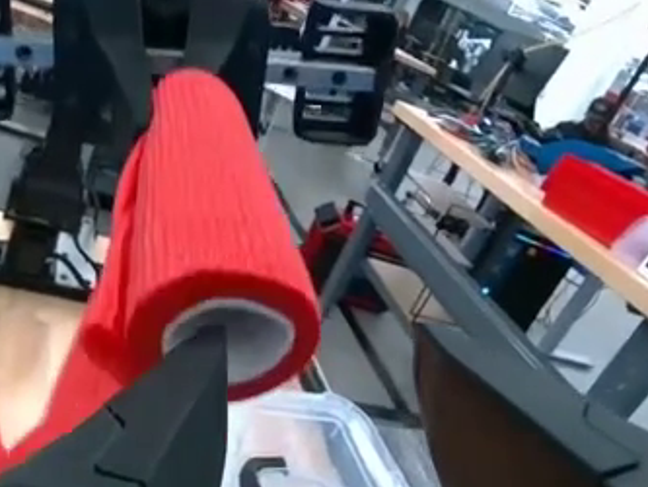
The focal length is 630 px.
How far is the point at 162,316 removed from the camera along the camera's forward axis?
0.341 ft

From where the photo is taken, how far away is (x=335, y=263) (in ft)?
8.64

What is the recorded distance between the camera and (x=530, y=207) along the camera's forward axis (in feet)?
5.09

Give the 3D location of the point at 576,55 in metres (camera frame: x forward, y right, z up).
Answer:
(4.125, 1.571, 1.179)

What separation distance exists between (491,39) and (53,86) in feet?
17.53

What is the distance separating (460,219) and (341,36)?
1.97 metres

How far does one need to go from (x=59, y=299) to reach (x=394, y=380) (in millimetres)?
2002

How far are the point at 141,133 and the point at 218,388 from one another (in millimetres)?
100

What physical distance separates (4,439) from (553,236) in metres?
1.25

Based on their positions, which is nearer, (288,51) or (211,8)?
(211,8)

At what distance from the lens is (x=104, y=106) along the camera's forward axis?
195 mm

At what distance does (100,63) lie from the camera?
0.641 ft

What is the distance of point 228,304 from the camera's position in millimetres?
104

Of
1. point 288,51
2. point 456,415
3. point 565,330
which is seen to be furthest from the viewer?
point 565,330

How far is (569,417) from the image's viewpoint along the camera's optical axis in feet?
0.24

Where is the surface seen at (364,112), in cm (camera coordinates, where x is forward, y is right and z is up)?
(27.6, 1.7, 5.7)

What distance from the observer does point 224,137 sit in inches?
5.95

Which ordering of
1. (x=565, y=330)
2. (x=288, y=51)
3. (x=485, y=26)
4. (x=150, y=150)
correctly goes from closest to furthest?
(x=150, y=150), (x=288, y=51), (x=565, y=330), (x=485, y=26)

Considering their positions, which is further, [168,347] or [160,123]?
[160,123]

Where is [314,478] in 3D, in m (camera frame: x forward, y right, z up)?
(0.443, -0.008, -0.166)

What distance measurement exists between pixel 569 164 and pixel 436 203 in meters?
0.73

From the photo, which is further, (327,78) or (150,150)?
(327,78)

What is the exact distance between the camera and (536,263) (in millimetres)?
3505
